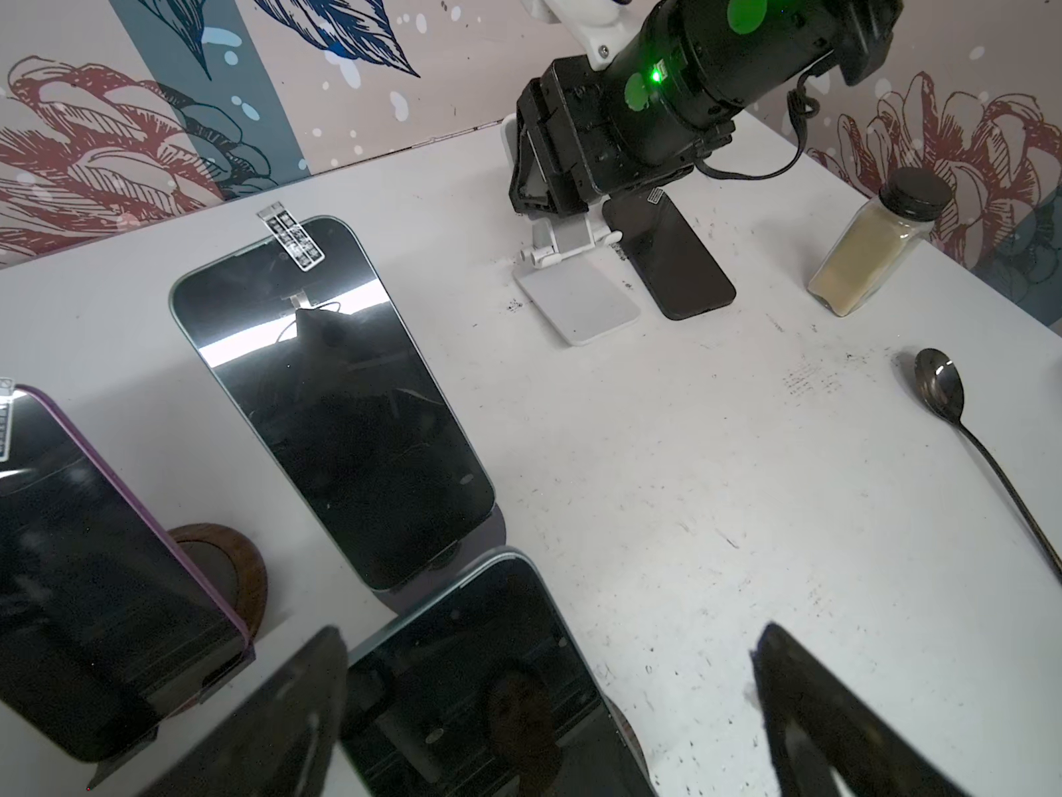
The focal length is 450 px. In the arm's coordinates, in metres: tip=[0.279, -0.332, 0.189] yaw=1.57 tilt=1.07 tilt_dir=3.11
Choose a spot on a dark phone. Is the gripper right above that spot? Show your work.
Dark phone: at (486, 676)
Going straight down, the gripper lands at: (534, 667)
Gap right in the image ≈ -0.016 m
Gap up in the image ≈ -0.003 m
Image right, in the arm's axes = (cos(yaw), sin(yaw)) = (cos(1.57), sin(1.57)) = (0.001, 1.000)
Image up, in the arm's axes = (-sin(yaw), cos(yaw)) = (-1.000, 0.001)
Move = gap right × image right + gap up × image up = -0.016 × (0.001, 1.000) + (-0.003) × (-1.000, 0.001) = (0.003, -0.016) m
Target = tip + move = (0.279, -0.332) + (0.003, -0.016) = (0.282, -0.348) m
Distance to move = √(0.003² + (-0.016)²) = 0.016 m
Lined up (within 0.02 m)? 0.016 < 0.02, so yes
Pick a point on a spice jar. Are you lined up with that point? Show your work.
Spice jar: at (877, 242)
Going straight down, the gripper lands at: (534, 667)
Gap right in the image ≈ 0.257 m
Gap up in the image ≈ 0.264 m
Image right, in the arm's axes = (cos(yaw), sin(yaw)) = (cos(1.57), sin(1.57)) = (0.001, 1.000)
Image up, in the arm's axes = (-sin(yaw), cos(yaw)) = (-1.000, 0.001)
Move = gap right × image right + gap up × image up = 0.257 × (0.001, 1.000) + 0.264 × (-1.000, 0.001) = (-0.264, 0.257) m
Target = tip + move = (0.279, -0.332) + (-0.264, 0.257) = (0.015, -0.075) m
Distance to move = √((-0.264)² + 0.257²) = 0.368 m
Lined up (within 0.02 m)? 0.368 ≥ 0.02, so no
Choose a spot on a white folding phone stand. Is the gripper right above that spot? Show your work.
White folding phone stand: at (577, 302)
Going straight down, the gripper lands at: (534, 667)
Gap right in the image ≈ 0.038 m
Gap up in the image ≈ 0.263 m
Image right, in the arm's axes = (cos(yaw), sin(yaw)) = (cos(1.57), sin(1.57)) = (0.001, 1.000)
Image up, in the arm's axes = (-sin(yaw), cos(yaw)) = (-1.000, 0.001)
Move = gap right × image right + gap up × image up = 0.038 × (0.001, 1.000) + 0.263 × (-1.000, 0.001) = (-0.263, 0.038) m
Target = tip + move = (0.279, -0.332) + (-0.263, 0.038) = (0.016, -0.294) m
Distance to move = √((-0.263)² + 0.038²) = 0.266 m
Lined up (within 0.02 m)? 0.266 ≥ 0.02, so no
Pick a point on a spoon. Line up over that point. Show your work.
Spoon: at (1017, 498)
Going straight down, the gripper lands at: (534, 667)
Gap right in the image ≈ 0.337 m
Gap up in the image ≈ 0.103 m
Image right, in the arm's axes = (cos(yaw), sin(yaw)) = (cos(1.57), sin(1.57)) = (0.001, 1.000)
Image up, in the arm's axes = (-sin(yaw), cos(yaw)) = (-1.000, 0.001)
Move = gap right × image right + gap up × image up = 0.337 × (0.001, 1.000) + 0.103 × (-1.000, 0.001) = (-0.103, 0.337) m
Target = tip + move = (0.279, -0.332) + (-0.103, 0.337) = (0.176, 0.005) m
Distance to move = √((-0.103)² + 0.337²) = 0.352 m
Lined up to begin with (within 0.02 m)? 0.352 ≥ 0.02, so no
